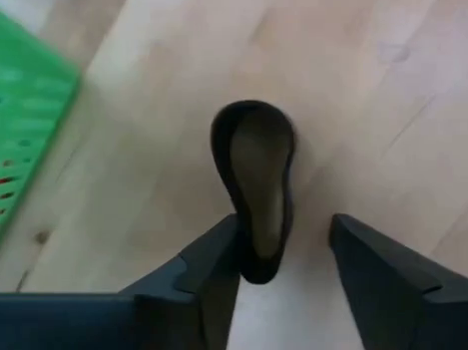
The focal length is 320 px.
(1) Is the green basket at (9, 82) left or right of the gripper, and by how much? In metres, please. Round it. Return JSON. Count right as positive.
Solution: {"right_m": -0.08}
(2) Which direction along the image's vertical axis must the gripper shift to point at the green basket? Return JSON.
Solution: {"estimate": "up"}
